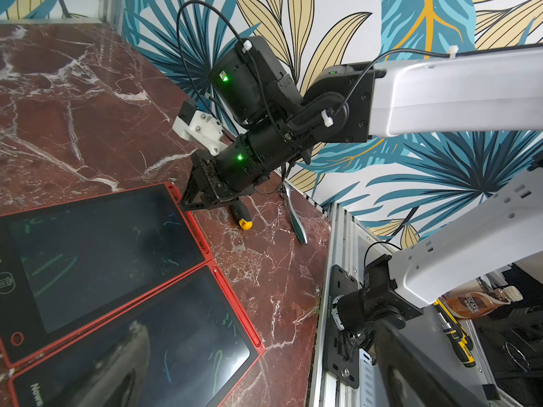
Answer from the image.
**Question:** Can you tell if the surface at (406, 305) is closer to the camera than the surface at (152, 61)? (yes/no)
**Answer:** yes

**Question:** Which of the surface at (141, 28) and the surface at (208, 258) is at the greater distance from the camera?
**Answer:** Probably the surface at (141, 28).

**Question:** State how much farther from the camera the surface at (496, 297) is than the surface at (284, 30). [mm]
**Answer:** 143 millimetres, approximately.

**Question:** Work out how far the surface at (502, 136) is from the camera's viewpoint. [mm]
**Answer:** The depth is 487 millimetres.

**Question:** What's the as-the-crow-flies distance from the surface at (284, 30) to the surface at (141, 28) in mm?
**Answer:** 367 millimetres

